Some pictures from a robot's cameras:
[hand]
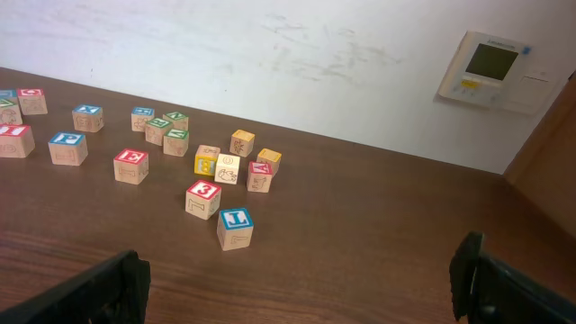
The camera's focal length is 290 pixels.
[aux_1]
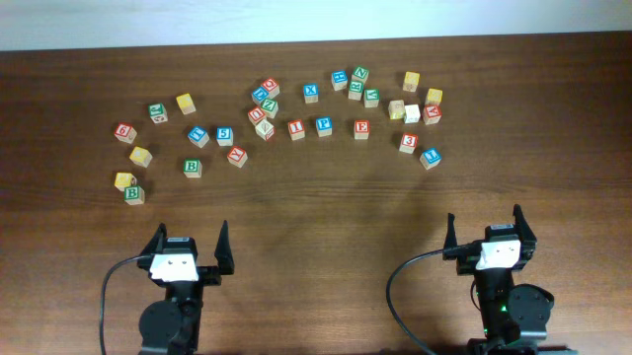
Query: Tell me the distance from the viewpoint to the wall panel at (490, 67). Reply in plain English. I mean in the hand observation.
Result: It's roughly 55.4 centimetres from the lens.
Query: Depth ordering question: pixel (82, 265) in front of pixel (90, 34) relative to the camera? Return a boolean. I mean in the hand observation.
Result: True
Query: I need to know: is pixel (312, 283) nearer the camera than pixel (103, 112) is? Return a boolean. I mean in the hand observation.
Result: True
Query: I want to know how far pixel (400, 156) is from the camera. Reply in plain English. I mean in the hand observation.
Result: I'd say 63.6 centimetres.
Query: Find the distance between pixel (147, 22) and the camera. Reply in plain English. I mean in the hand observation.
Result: Maybe 52.6 centimetres.
